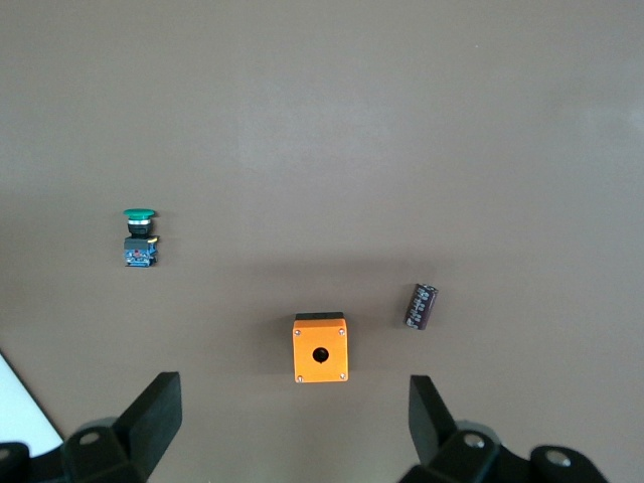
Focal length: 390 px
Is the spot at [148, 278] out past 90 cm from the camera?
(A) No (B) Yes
(A) No

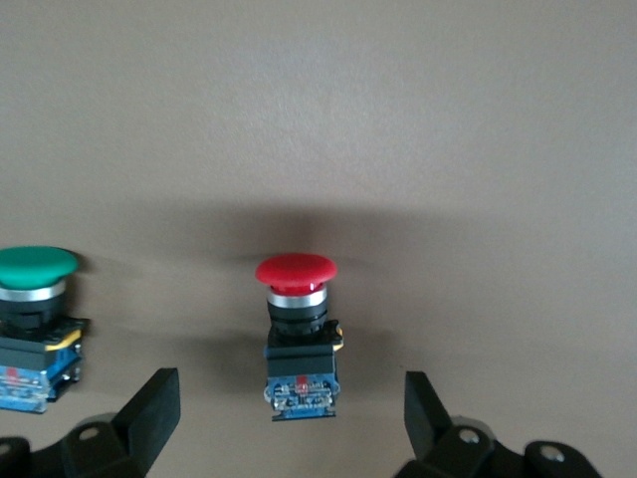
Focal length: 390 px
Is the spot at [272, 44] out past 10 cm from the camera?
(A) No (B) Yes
(B) Yes

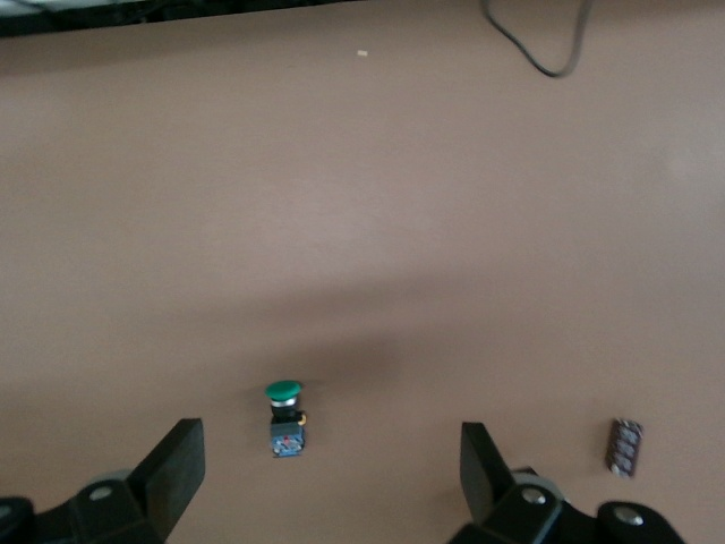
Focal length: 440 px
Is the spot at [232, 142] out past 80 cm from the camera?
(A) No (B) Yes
(A) No

